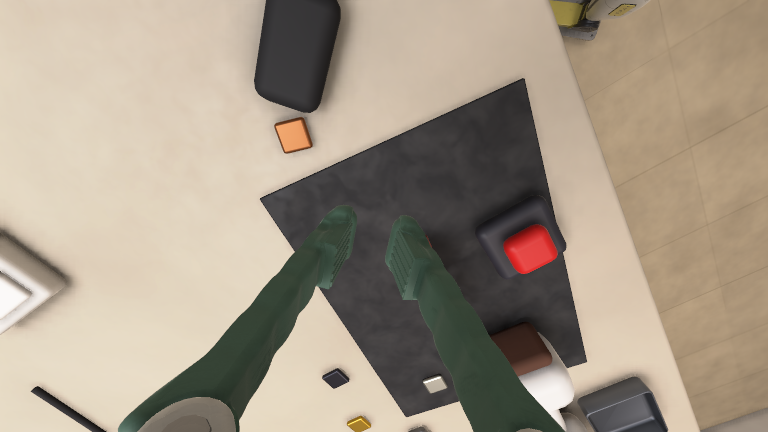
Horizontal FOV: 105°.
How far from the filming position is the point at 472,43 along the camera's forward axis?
29.4cm

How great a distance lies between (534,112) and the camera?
323 millimetres

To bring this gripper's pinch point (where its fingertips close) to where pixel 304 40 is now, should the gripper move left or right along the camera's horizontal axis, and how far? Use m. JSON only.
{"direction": "left", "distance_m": 0.063}

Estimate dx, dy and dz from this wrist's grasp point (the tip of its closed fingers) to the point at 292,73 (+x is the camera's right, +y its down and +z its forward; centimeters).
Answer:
(-7.7, -14.3, 9.7)

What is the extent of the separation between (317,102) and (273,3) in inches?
3.32

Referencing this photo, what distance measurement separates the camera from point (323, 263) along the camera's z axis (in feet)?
0.451

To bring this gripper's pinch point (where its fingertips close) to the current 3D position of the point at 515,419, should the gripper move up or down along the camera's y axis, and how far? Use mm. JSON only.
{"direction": "down", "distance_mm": 41}

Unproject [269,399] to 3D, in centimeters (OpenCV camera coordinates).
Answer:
(-19.4, 31.1, 50.5)

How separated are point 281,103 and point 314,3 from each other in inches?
3.54

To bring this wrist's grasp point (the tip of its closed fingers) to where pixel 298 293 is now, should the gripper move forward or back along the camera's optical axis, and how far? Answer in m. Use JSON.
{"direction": "back", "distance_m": 0.067}

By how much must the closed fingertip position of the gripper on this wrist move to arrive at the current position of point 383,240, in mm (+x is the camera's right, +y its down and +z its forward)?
(7, 20, 203)

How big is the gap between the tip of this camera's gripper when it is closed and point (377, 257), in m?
0.217

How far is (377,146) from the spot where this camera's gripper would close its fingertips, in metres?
0.177

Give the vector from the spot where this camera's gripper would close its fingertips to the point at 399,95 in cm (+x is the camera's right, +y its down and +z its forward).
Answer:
(2.4, -13.8, 13.6)

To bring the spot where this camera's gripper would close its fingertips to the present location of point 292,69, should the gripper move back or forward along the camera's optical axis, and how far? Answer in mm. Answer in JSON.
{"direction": "forward", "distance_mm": 96}

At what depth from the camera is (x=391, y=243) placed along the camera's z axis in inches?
6.65

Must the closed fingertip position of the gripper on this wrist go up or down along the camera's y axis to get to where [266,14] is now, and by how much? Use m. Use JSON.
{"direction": "up", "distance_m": 0.186}

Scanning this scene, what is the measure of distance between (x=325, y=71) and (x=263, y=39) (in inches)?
2.29

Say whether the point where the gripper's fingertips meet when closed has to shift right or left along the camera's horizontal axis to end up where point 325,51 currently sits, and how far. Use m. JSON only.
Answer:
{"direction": "left", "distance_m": 0.046}

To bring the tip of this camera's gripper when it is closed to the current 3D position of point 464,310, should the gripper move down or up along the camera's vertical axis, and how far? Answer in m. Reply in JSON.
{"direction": "down", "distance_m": 0.024}
